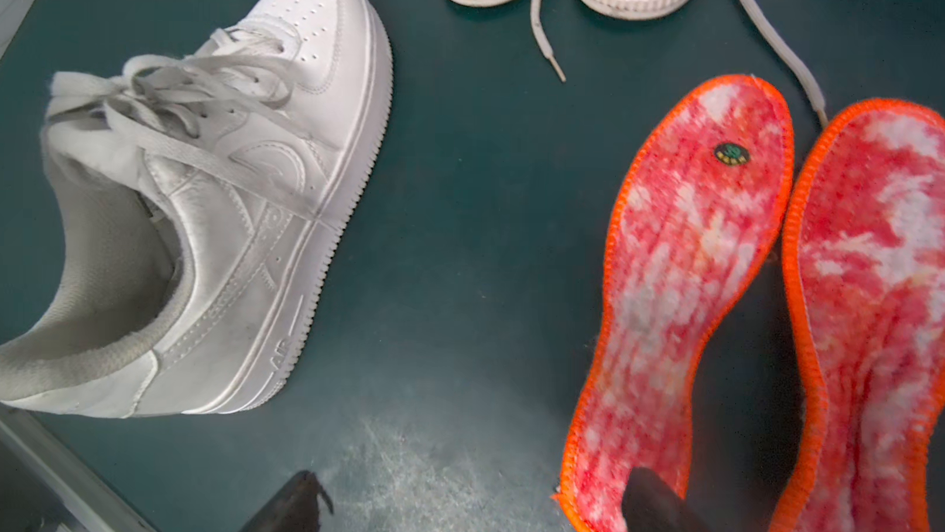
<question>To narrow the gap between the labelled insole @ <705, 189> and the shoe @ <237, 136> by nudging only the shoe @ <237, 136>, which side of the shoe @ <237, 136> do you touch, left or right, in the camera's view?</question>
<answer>left</answer>
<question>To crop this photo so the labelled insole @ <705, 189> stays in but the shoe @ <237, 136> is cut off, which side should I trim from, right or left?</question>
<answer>left</answer>
